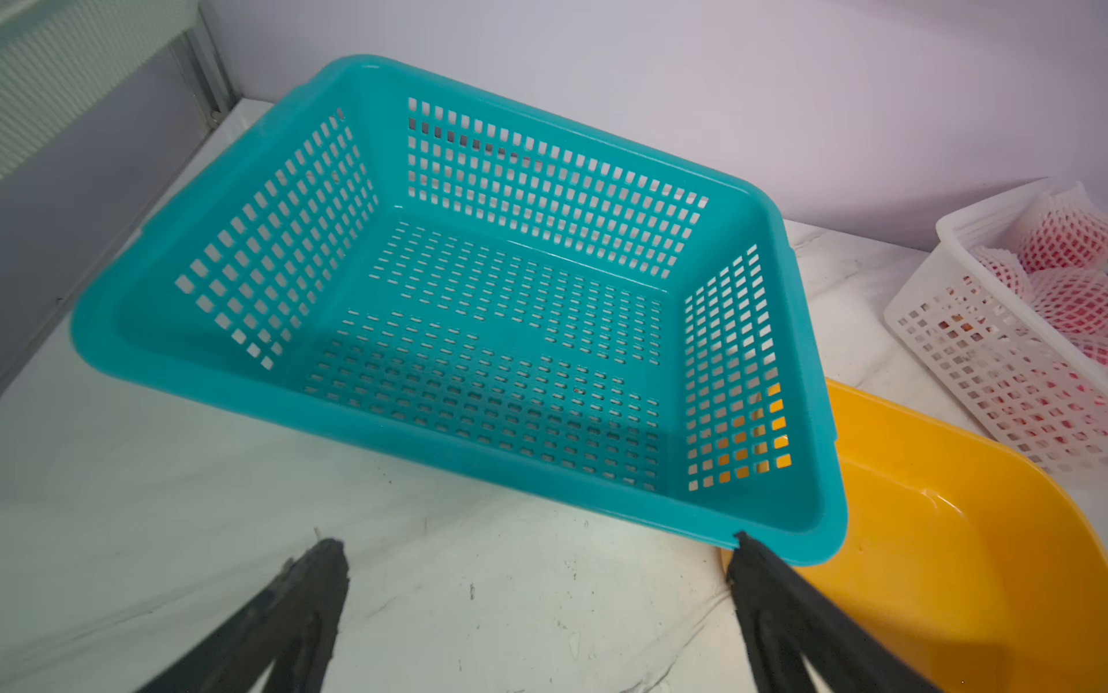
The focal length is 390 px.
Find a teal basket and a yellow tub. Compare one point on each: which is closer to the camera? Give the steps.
Teal basket: at (444, 280), depth: about 33.1 cm
Yellow tub: at (967, 571), depth: about 29.4 cm
Comparison: 29.4 < 33.1
Answer: yellow tub
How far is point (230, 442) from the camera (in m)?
0.239
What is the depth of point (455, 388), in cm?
28.5
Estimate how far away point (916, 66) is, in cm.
38.0
